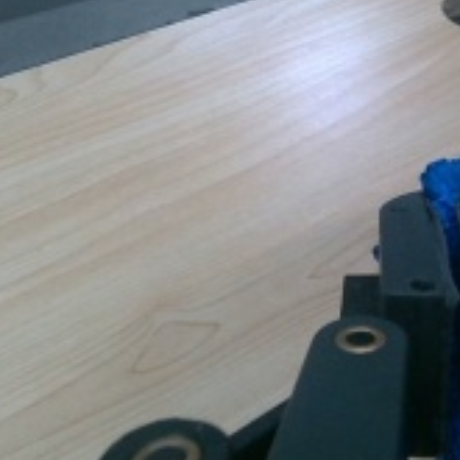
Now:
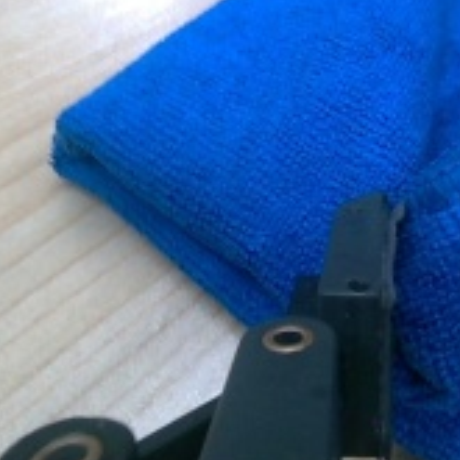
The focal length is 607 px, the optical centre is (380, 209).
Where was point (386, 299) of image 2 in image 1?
on the gripper
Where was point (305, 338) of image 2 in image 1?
on the gripper
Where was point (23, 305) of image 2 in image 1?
out of view
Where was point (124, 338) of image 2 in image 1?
out of view
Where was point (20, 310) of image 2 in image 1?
out of view
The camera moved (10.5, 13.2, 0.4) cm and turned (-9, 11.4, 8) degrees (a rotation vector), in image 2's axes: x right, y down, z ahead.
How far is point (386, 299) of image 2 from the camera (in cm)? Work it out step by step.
Same point in image 1: it moves with the camera, so can't triangulate
Depth ≈ 7.5 cm
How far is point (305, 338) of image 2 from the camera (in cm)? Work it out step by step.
Same point in image 1: it moves with the camera, so can't triangulate
Depth ≈ 6.8 cm
